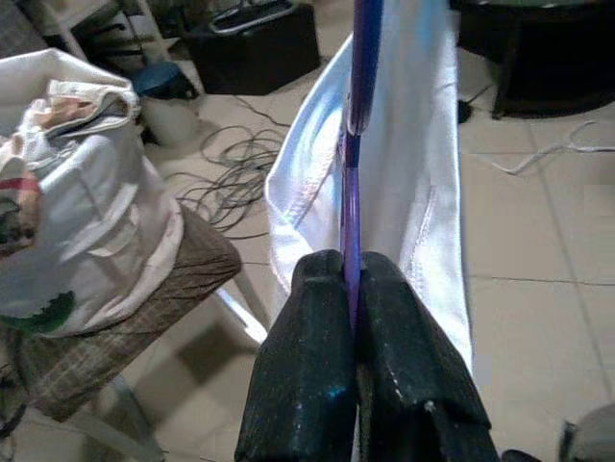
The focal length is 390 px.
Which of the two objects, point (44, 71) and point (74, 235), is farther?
point (44, 71)

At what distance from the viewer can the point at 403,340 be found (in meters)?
0.06

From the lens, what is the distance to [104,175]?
542mm

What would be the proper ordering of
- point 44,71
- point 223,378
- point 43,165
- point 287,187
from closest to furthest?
point 287,187 → point 43,165 → point 44,71 → point 223,378

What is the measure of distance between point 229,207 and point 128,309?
822mm

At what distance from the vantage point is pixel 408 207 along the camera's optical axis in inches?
5.91

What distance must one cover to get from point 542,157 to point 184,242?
1.25m

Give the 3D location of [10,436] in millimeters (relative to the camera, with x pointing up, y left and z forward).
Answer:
(-517, 758, 977)

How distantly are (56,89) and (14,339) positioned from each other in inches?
17.02

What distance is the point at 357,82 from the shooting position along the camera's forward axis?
0.257 ft

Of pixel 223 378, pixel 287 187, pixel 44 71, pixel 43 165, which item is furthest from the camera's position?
pixel 223 378

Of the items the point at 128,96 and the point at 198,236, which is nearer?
the point at 128,96

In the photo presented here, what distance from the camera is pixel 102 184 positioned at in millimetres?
541

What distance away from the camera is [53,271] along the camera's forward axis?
0.53 m

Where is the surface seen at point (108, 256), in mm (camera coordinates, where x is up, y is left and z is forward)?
(-37, 296, 565)

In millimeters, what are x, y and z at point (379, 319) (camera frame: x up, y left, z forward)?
(-15, -12, 66)

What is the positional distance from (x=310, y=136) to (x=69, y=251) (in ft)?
1.65

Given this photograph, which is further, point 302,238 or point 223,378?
point 223,378

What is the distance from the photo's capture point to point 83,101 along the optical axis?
1.822 feet

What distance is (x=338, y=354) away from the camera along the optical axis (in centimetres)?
6.0

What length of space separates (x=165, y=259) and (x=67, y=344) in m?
0.20

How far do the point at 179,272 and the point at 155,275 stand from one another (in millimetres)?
42

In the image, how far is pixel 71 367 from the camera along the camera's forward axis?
609mm
